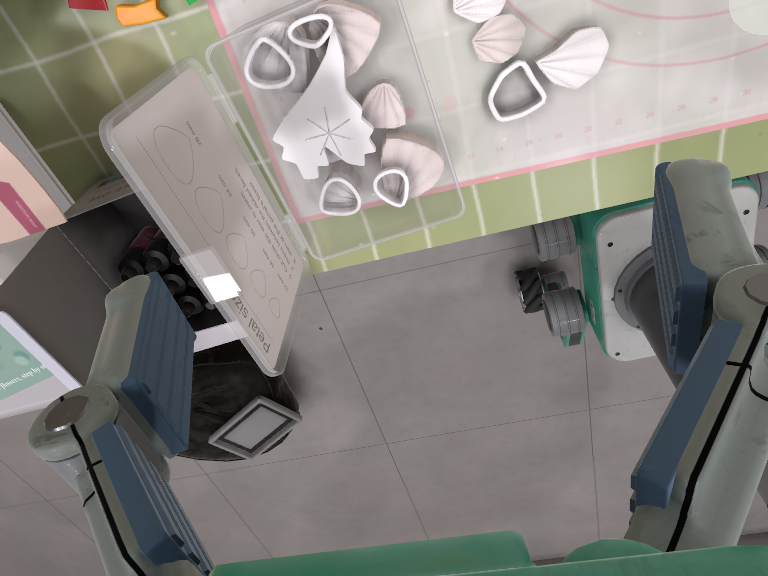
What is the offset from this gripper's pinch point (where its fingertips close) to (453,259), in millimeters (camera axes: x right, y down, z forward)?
(170, -66, 1191)

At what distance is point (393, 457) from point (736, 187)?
1.34 m

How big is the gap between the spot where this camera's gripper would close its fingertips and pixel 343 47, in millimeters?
226

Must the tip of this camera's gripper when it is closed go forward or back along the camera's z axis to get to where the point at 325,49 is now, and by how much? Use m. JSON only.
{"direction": "forward", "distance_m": 0.181}

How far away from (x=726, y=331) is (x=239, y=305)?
0.713 feet

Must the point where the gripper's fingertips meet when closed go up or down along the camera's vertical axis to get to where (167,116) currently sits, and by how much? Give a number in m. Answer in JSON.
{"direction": "up", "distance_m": 0.072}

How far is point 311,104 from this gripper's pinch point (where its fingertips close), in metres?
0.22

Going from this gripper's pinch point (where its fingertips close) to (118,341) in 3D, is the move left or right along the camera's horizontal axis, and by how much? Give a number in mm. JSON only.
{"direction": "left", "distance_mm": 58}

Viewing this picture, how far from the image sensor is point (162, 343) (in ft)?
0.39

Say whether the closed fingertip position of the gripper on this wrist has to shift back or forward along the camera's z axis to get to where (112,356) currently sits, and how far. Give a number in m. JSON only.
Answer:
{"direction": "back", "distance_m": 0.022}

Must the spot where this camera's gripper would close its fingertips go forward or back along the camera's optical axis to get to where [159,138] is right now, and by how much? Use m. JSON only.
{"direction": "forward", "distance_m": 0.102}

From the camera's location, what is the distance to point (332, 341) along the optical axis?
4.868 ft

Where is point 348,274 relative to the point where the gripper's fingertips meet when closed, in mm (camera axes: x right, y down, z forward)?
(-94, -29, 1221)

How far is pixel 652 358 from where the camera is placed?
1511 mm

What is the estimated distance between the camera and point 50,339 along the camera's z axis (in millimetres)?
293

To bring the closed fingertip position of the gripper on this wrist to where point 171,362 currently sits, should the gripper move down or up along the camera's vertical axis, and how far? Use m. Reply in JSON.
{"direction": "down", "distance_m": 0.022}

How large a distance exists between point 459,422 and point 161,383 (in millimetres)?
1653

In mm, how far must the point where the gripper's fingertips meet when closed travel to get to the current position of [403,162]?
235

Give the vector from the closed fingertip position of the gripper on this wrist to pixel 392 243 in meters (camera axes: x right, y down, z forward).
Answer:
(0.003, -0.030, 0.288)

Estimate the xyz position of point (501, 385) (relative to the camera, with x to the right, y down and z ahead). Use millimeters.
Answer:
(351, 292, 1582)
